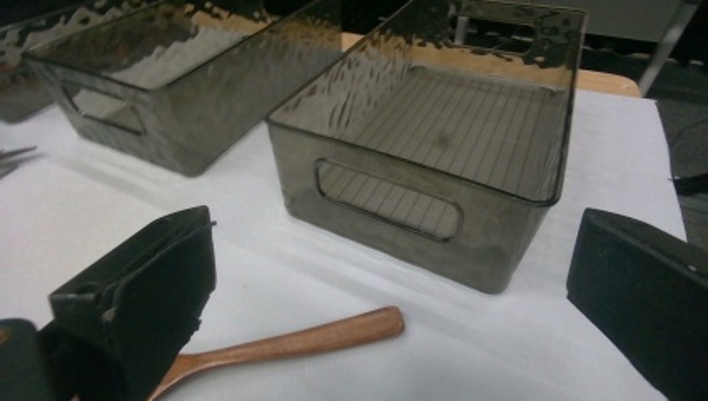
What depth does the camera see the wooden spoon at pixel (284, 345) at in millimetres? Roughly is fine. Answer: 183 mm
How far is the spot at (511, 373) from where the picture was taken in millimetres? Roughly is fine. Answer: 176 mm
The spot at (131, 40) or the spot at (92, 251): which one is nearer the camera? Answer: the spot at (92, 251)
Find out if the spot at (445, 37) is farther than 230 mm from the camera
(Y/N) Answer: Y
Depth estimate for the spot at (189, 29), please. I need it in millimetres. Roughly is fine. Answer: 410 mm
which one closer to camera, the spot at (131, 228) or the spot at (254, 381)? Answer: the spot at (254, 381)
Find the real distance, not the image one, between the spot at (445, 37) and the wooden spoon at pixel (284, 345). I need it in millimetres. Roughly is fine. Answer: 340 mm
